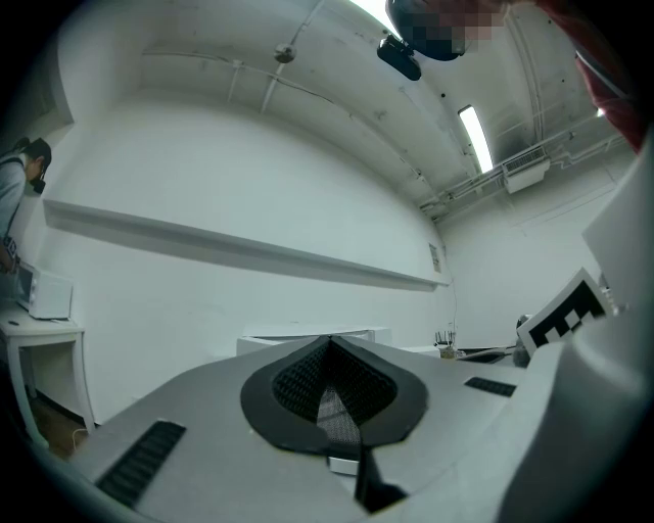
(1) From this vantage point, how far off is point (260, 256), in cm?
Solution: 104.3 cm.
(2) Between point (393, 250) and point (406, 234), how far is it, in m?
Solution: 0.529 m.
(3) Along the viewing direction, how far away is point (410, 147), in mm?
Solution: 1833 mm.
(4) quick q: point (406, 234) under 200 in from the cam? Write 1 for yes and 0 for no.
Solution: 1
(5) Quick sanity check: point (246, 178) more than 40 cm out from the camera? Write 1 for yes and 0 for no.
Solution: 1
